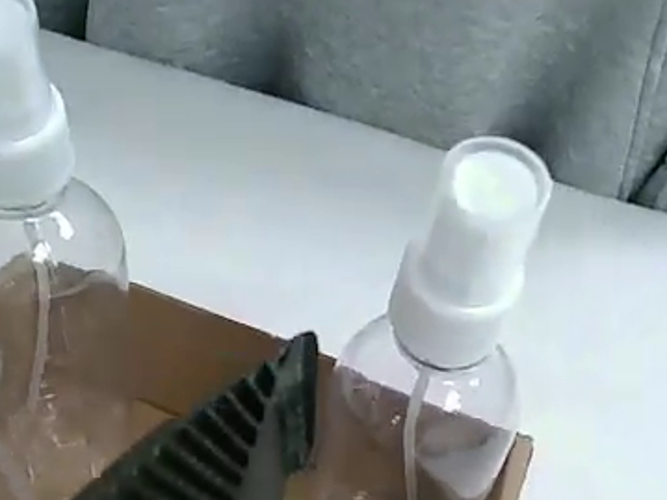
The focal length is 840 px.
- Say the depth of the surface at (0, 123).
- 0.165 m
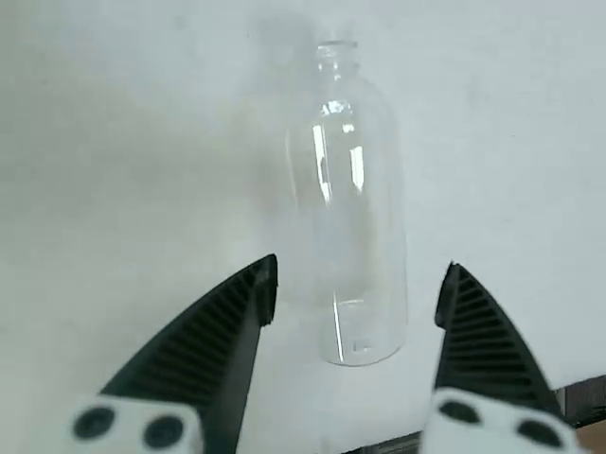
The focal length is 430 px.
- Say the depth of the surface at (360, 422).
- 0.223 m
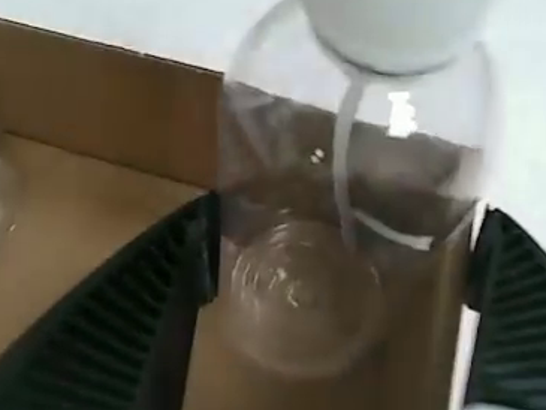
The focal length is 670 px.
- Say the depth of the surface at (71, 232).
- 0.188 m
